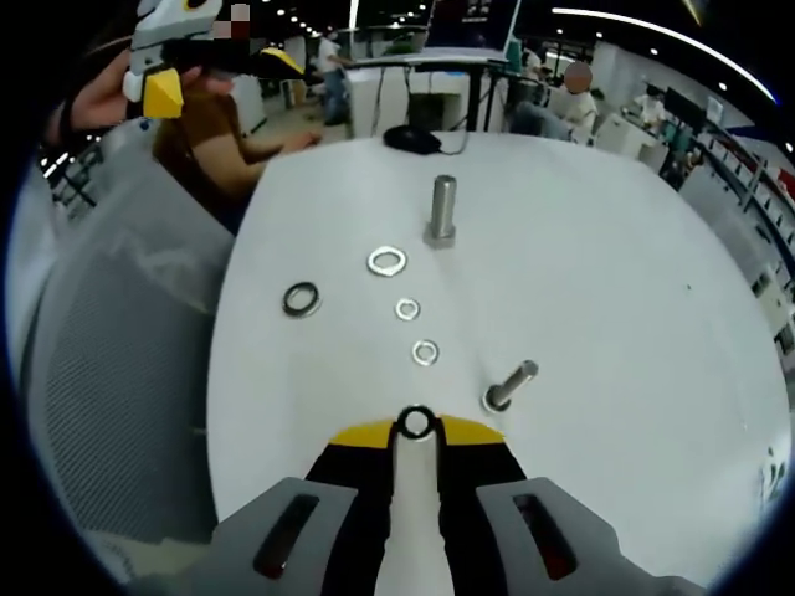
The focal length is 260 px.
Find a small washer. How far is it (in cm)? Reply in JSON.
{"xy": [388, 272], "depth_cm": 22.7}
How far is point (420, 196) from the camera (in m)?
0.302
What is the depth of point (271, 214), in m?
0.295
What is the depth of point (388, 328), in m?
0.196
